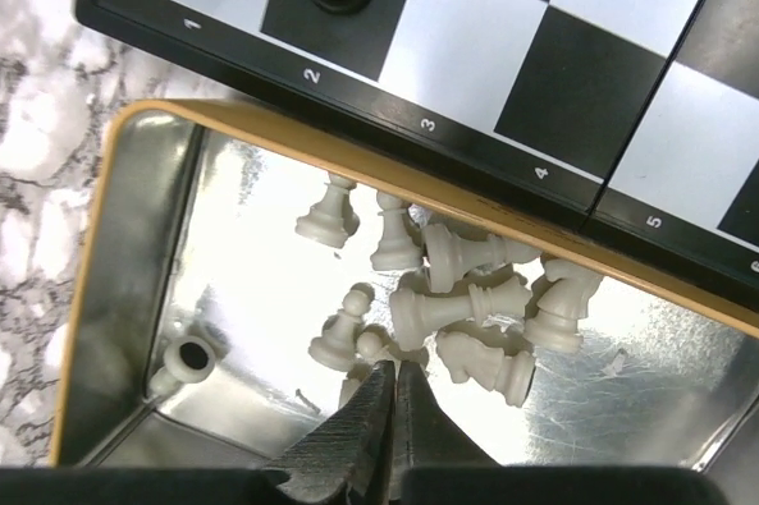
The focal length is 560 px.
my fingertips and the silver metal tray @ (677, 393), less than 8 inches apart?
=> yes
